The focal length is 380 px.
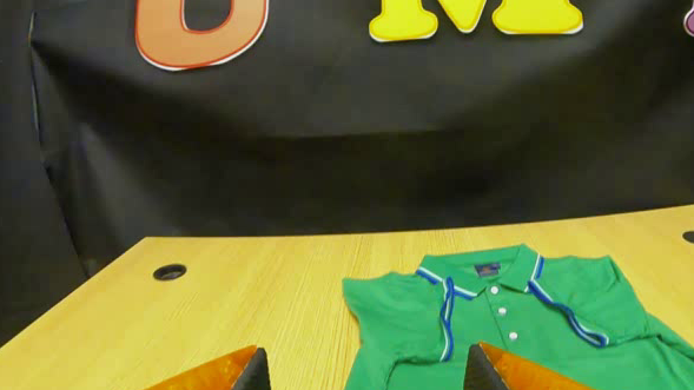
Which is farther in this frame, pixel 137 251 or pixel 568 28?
pixel 137 251

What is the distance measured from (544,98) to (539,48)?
0.273 feet

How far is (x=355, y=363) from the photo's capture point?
0.283m

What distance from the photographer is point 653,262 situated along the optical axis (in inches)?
13.87

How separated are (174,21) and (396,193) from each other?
482mm

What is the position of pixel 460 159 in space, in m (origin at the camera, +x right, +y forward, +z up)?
(0.164, 0.529, 0.059)

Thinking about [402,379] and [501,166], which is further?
[501,166]

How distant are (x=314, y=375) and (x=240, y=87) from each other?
1.474 feet

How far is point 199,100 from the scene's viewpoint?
542 mm

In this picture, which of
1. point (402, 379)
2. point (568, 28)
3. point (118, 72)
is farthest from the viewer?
point (118, 72)

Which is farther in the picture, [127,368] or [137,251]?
[137,251]

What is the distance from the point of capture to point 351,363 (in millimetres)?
293

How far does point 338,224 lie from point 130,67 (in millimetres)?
467

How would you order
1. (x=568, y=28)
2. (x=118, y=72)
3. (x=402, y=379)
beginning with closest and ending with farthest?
(x=402, y=379) < (x=568, y=28) < (x=118, y=72)

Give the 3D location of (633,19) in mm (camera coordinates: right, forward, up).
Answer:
(436, 396, 310)

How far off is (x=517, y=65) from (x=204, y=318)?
1.777 feet

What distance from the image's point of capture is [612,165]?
0.496 metres

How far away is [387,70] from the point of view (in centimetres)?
49.7

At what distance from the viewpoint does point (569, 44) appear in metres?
0.439

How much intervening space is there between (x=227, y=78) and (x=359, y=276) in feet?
1.236

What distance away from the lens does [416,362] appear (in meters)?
0.280

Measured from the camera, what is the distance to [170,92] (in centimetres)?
54.2

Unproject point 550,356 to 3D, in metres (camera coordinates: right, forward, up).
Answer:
(0.165, 0.251, -0.152)
